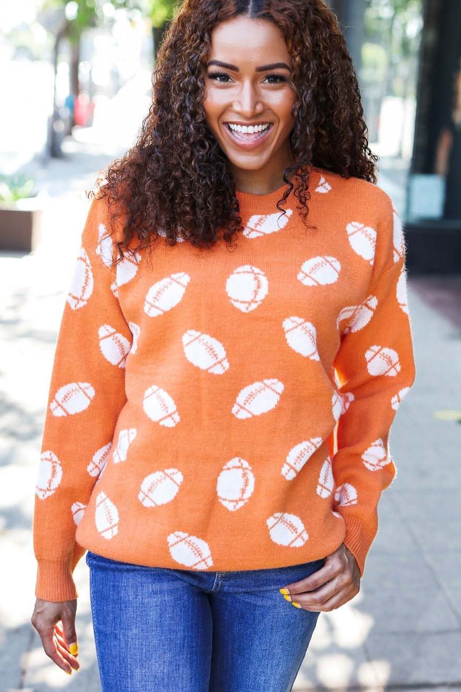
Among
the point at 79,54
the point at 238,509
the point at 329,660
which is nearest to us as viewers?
the point at 238,509

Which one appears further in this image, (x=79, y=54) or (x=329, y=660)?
(x=79, y=54)

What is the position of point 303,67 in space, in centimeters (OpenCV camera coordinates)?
(14, -52, 191)

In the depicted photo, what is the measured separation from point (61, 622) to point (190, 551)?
417 millimetres

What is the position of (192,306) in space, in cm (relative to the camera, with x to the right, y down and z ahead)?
(-7, -7, 182)

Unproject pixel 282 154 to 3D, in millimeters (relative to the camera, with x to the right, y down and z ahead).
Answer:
(102, -374, 1998)

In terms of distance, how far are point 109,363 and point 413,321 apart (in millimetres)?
7680

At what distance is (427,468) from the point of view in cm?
568

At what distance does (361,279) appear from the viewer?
191cm

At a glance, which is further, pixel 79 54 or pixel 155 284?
pixel 79 54

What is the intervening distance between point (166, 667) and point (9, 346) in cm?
614

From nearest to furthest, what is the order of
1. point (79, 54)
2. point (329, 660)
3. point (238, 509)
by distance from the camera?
1. point (238, 509)
2. point (329, 660)
3. point (79, 54)

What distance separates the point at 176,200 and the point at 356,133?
0.44 m

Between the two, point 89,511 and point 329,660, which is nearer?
point 89,511

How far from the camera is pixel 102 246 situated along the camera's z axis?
1.90 metres

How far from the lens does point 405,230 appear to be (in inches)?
444

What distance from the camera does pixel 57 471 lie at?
1940mm

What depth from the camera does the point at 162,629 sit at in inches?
71.0

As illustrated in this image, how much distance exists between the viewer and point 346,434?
2087 millimetres

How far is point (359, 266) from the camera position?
191 centimetres

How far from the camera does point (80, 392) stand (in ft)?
6.33

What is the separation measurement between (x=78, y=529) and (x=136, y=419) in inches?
10.1

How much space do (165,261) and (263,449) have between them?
39cm
